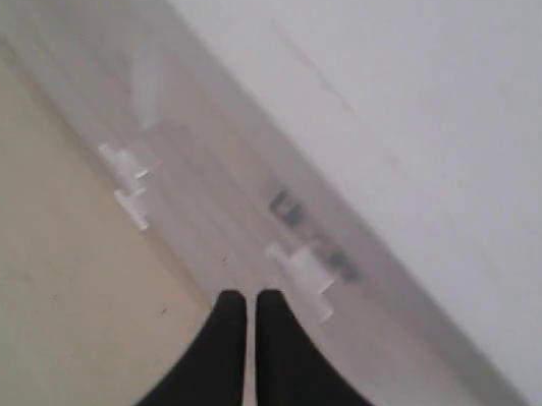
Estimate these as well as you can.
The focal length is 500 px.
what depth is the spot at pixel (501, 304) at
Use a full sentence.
The spot at pixel (501, 304) appears at a camera distance of 115 millimetres.
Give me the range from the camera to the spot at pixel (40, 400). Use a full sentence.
Relative to the camera, the spot at pixel (40, 400) sits at a depth of 293 millimetres.
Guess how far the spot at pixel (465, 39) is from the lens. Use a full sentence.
In this image, the depth of the spot at pixel (465, 39) is roughly 146 millimetres.
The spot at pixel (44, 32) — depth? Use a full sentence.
The estimated depth of the spot at pixel (44, 32) from the camera is 265 millimetres.
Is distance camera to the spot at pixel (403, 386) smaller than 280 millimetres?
Yep
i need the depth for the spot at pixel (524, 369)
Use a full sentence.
In this image, the depth of the spot at pixel (524, 369) is roughly 111 millimetres.
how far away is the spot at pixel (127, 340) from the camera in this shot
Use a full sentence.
The picture puts the spot at pixel (127, 340) at a depth of 315 millimetres.
